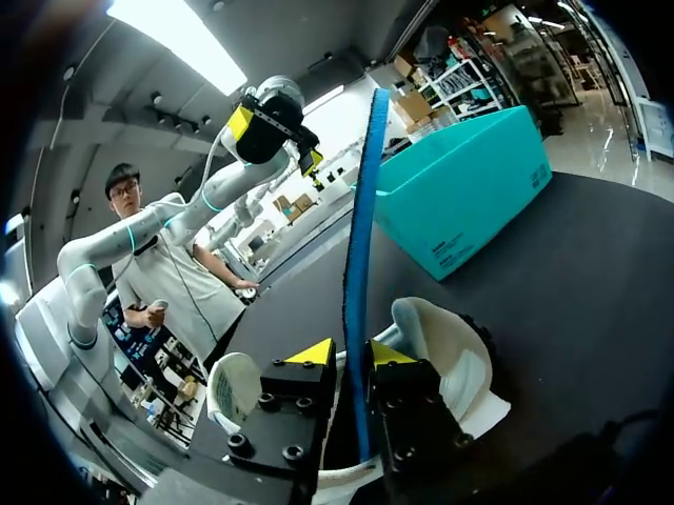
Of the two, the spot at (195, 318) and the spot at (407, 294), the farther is the spot at (195, 318).
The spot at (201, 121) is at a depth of 2.671 m.
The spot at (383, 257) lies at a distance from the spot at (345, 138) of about 4.409 m.
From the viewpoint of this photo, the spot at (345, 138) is 4.088 m away.
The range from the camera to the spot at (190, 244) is 0.869 m.
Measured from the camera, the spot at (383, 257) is 0.456 m away.
